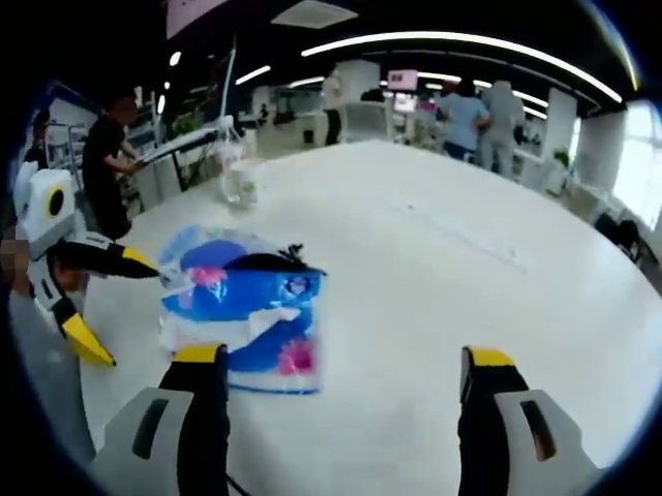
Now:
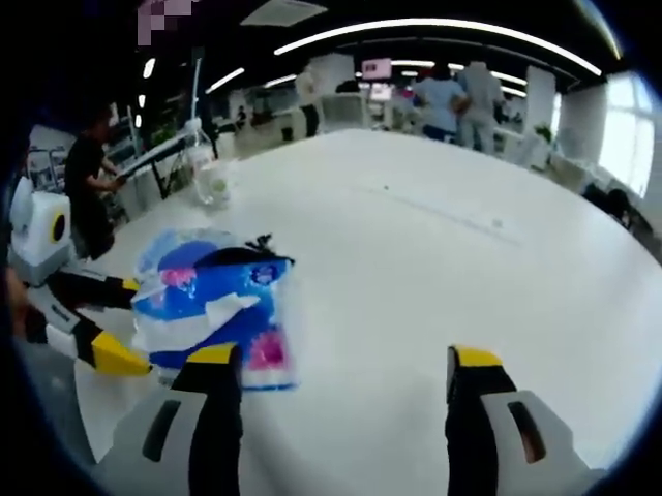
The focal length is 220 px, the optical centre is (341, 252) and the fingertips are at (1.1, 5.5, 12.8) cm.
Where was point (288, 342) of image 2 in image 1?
[316, 351]
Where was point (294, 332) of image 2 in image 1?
[322, 342]
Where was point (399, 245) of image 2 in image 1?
[422, 265]
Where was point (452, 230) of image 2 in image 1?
[471, 255]
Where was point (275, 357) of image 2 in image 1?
[303, 363]
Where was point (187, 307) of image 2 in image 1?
[217, 309]
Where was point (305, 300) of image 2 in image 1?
[332, 312]
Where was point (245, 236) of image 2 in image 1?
[274, 242]
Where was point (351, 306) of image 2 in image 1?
[376, 321]
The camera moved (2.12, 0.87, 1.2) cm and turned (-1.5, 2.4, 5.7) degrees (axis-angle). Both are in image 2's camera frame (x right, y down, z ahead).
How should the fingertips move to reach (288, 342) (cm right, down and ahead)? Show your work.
Same point in image 1: (316, 351)
Lens distortion: too large to triangulate
Estimated depth ≈ 16.0 cm
Right of the camera ≈ -4.2 cm
Down from the camera ≈ 7.2 cm
From the fingertips = (right, down, depth) − fingertips = (-4.2, 7.2, 16.0) − (1.1, 5.5, 12.8) = (-5.3, 1.7, 3.2) cm
If I closed now, would that point be between the fingertips? no
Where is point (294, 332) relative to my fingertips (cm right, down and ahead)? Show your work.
Same point in image 1: (322, 342)
Lens distortion: small
Corrected for the turn = (322, 342) rotated by (1.5, -2.4, -5.7) degrees = (322, 338)
Parallax in x = 322 − 294 = 28 px
Pixels from centre = 322 − 341 = -19 px
Depth = (focal length × move right − pixels from centre × move ahead) / parallax = (220 × 2.12 − (-19) × 1.2) / 28 = (466.4 − (-22.8)) / 28 = 489.2 / 28 = 17.5 cm
Right of the camera ≈ -4.0 cm
Down from the camera ≈ 6.8 cm
From the fingertips = (right, down, depth) − fingertips = (-4.0, 6.8, 17.5) − (1.1, 5.5, 12.8) = (-5.1, 1.3, 4.7) cm
If I closed now, would that point be between the fingertips? no
